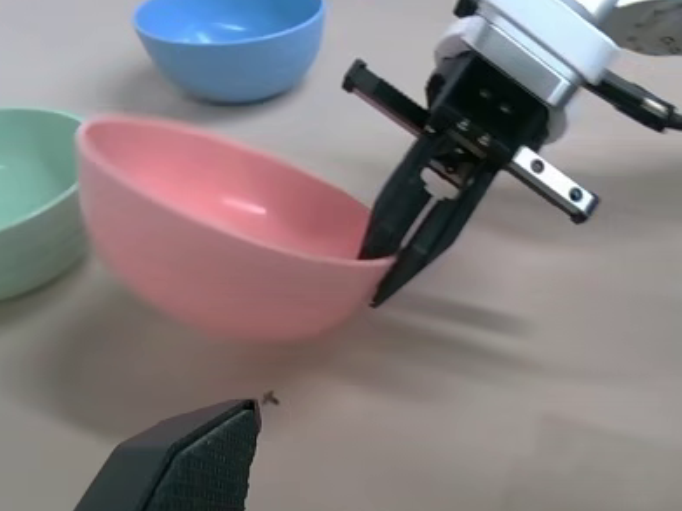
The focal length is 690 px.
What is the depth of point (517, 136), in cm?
25.8
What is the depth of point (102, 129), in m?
0.262
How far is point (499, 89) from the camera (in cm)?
25.3
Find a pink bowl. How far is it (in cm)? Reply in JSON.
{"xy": [224, 236], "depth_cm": 22.2}
